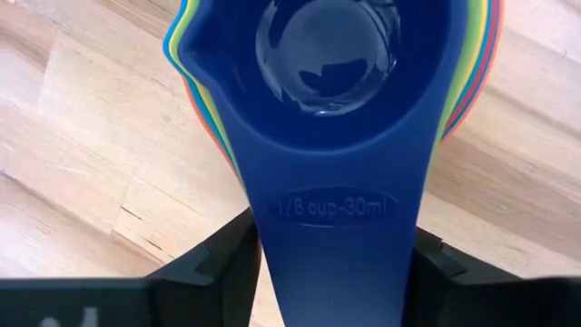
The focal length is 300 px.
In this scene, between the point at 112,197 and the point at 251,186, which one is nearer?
the point at 251,186

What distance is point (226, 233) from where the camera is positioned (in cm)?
7.9

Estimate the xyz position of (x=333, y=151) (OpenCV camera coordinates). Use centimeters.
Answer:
(1.0, -0.3, 6.2)

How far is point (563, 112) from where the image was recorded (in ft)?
0.397

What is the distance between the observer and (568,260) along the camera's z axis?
0.132 metres

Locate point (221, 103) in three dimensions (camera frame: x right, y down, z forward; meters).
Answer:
(-0.014, -0.013, 0.061)

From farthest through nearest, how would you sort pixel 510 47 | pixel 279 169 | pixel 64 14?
pixel 64 14, pixel 510 47, pixel 279 169

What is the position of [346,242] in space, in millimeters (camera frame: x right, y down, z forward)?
(14, 18, 70)

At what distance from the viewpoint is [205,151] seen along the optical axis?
0.149 metres

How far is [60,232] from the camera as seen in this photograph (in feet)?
0.574

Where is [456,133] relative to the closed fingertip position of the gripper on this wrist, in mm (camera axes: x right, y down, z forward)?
(63, -33, 20)

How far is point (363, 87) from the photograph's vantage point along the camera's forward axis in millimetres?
67

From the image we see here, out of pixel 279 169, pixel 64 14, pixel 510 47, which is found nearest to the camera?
pixel 279 169

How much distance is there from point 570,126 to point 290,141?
13.1cm

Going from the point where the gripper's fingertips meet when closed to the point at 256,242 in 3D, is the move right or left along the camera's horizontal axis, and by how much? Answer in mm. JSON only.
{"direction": "left", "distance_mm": 20}

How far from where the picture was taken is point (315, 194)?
0.217 feet

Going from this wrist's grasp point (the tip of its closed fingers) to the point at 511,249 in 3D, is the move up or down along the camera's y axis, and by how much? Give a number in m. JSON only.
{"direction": "down", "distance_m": 0.020}

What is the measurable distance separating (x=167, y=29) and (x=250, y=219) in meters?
0.105

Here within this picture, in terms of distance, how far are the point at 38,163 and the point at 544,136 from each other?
256 millimetres

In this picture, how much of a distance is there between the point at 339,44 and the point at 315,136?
0.073 ft

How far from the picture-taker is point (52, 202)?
17.1 centimetres

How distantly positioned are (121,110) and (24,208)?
0.093 metres

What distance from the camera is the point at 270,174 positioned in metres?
0.066

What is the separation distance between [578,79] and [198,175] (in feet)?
0.563

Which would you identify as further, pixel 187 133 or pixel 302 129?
pixel 187 133

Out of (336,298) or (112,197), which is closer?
(336,298)

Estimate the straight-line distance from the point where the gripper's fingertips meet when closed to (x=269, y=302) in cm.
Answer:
7.9
